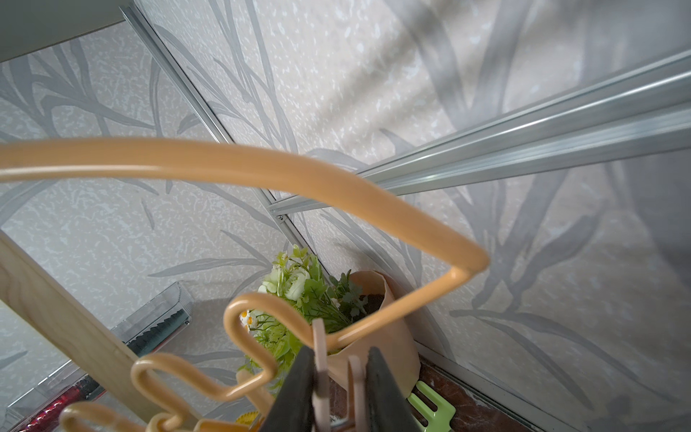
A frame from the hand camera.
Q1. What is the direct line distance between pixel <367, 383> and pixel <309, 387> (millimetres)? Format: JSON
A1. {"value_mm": 20}

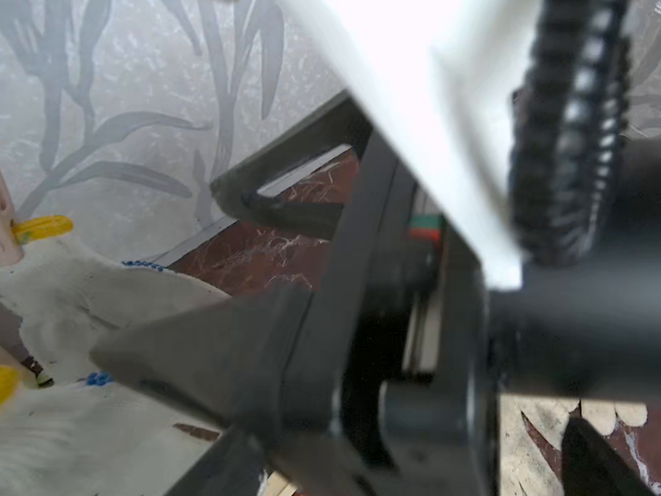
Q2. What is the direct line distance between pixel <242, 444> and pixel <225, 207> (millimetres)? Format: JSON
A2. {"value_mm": 89}

